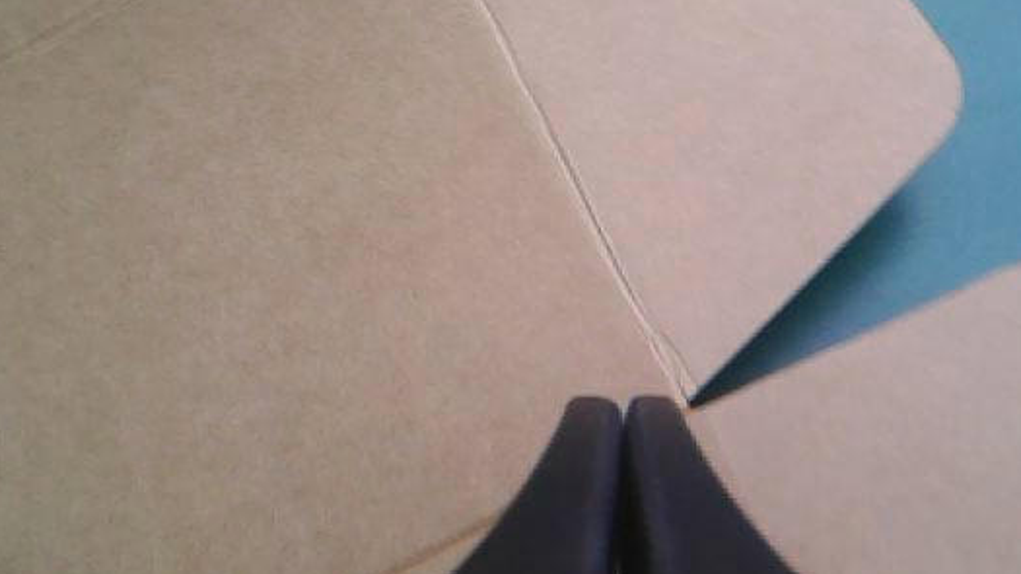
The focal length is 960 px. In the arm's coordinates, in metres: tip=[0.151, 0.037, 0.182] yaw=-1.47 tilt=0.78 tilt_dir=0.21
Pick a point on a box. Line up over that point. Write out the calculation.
Box: pixel (224, 279)
Going straight down, the gripper lands at: (657, 539)
Gap right in the image ≈ -0.110 m
Gap up in the image ≈ 0.062 m
Image right, in the arm's axes = (cos(yaw), sin(yaw)) = (cos(-1.47), sin(-1.47)) = (0.101, -0.995)
Image up, in the arm's axes = (-sin(yaw), cos(yaw)) = (0.995, 0.101)
Move = gap right × image right + gap up × image up = -0.110 × (0.101, -0.995) + 0.062 × (0.995, 0.101) = (0.051, 0.116) m
Target = tip + move = (0.151, 0.037) + (0.051, 0.116) = (0.202, 0.153) m
Distance to move = √(0.051² + 0.116²) = 0.127 m
Lined up before the move (within 0.02 m)? 0.127 ≥ 0.02, so no
